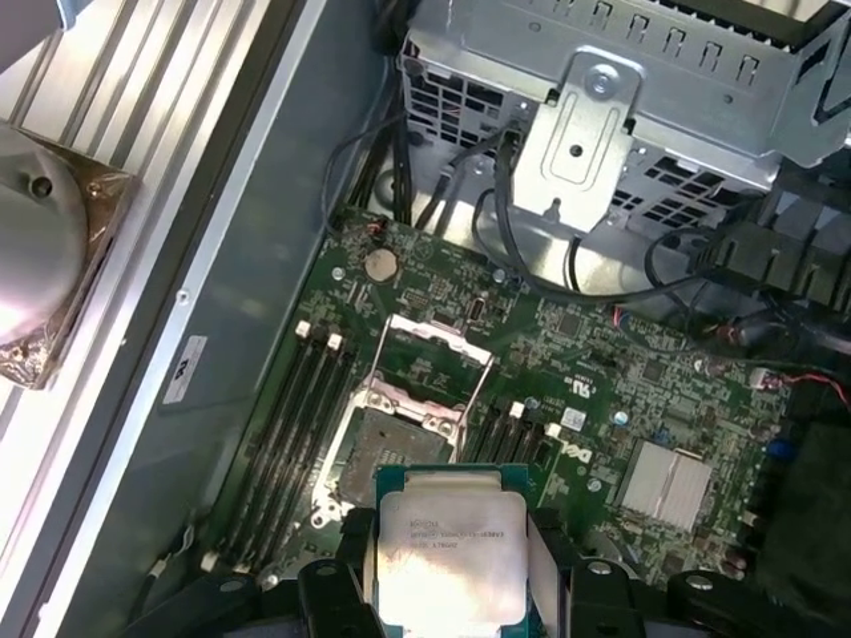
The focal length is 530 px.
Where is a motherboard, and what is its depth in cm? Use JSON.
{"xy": [420, 358], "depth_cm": 32.7}
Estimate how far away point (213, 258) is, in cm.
18.3
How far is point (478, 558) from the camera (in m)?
0.149
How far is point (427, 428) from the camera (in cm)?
32.1
